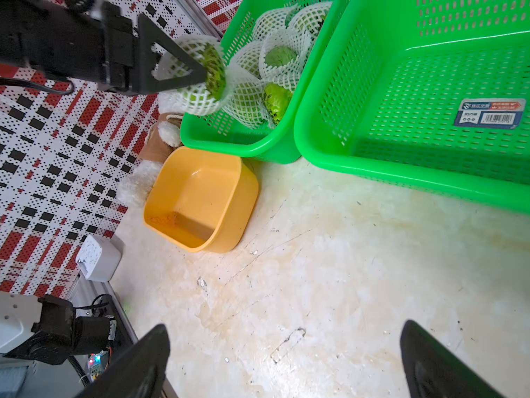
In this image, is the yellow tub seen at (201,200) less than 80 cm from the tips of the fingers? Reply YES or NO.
YES
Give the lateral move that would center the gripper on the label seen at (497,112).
230 mm right
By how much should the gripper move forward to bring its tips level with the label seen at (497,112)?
approx. 204 mm
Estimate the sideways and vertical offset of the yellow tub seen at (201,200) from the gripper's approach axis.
164 mm left / 117 mm down
